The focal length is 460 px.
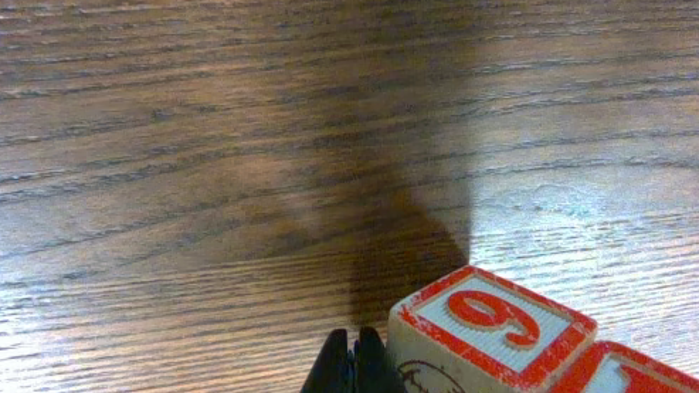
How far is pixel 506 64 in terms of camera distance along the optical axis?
9.2 cm

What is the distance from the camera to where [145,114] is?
0.080 metres

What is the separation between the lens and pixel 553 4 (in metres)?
0.090

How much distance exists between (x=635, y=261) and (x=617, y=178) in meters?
0.027

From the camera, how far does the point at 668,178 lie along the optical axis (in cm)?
11.2

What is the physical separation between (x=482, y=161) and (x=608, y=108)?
0.032 metres

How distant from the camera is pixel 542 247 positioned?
110mm

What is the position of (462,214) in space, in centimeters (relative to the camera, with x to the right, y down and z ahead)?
(2.5, 0.4, 10.2)

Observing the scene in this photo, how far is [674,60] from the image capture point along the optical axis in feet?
0.331

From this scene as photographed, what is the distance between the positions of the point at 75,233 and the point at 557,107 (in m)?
0.099

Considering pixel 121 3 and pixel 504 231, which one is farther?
pixel 504 231

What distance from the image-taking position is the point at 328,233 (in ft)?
0.314

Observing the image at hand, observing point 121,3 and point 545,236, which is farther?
point 545,236

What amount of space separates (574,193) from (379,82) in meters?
0.055

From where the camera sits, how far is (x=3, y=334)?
0.287 feet

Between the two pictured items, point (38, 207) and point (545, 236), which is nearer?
point (38, 207)

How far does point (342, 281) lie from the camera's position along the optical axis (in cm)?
10.1

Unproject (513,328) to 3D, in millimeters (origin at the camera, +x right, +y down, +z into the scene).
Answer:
(30, 24, 84)

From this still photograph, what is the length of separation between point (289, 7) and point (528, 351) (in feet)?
0.237

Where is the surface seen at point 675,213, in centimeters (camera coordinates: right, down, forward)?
(8.5, 0.4, 11.6)
